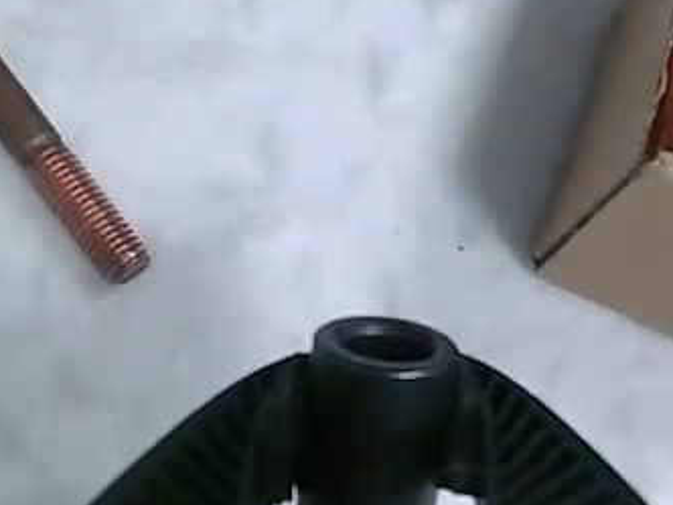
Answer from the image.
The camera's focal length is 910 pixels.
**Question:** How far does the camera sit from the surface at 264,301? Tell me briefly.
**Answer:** In camera coordinates, the surface at 264,301 has a depth of 18.2 cm.

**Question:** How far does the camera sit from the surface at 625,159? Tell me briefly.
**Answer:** In camera coordinates, the surface at 625,159 has a depth of 15.3 cm.

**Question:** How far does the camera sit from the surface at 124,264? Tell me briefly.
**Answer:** In camera coordinates, the surface at 124,264 has a depth of 17.6 cm.

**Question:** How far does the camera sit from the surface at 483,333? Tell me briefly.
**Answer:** In camera coordinates, the surface at 483,333 has a depth of 18.4 cm.

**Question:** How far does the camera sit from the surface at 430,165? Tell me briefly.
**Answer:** In camera coordinates, the surface at 430,165 has a depth of 19.9 cm.

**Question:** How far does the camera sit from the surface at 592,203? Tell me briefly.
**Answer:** In camera coordinates, the surface at 592,203 has a depth of 16.2 cm.

